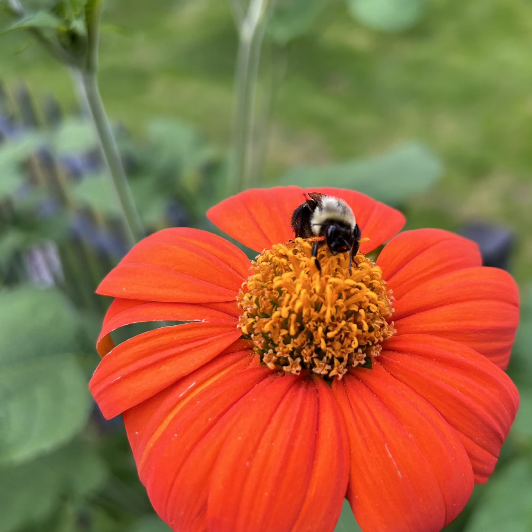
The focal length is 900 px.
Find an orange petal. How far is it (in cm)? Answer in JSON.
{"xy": [189, 442], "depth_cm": 14.6}
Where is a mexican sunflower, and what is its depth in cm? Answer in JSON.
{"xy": [308, 379], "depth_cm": 16.0}
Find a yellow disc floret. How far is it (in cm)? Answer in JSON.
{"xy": [314, 309], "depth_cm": 16.5}
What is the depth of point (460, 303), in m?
0.17
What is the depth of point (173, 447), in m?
0.14
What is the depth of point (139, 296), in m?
0.16
